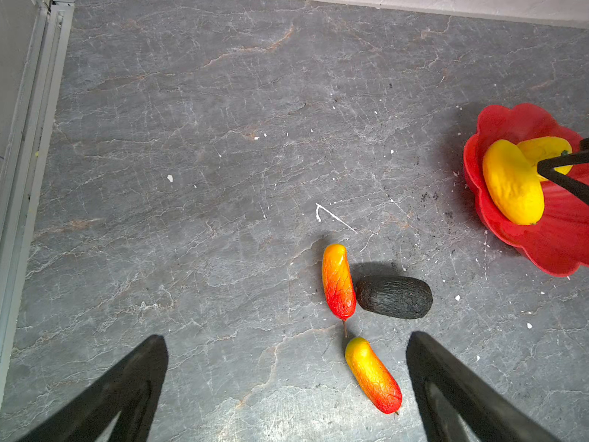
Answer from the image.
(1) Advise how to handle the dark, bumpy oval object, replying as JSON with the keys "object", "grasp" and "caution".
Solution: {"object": "dark bumpy oval object", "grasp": "close the fingers across its narrow middle", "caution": "use gentle force and avoid knocking the fruit beside it"}
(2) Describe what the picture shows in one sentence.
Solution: A gripper is over a grey marbled surface with two red-and-yellow fruits, a dark bumpy oval object, and a red scalloped bowl holding yellow fruits.
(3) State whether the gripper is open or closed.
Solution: The gripper is open.
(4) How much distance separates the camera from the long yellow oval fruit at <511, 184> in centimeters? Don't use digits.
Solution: Thirty-six centimetres.
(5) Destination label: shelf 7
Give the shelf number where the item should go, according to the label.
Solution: Shelf 7
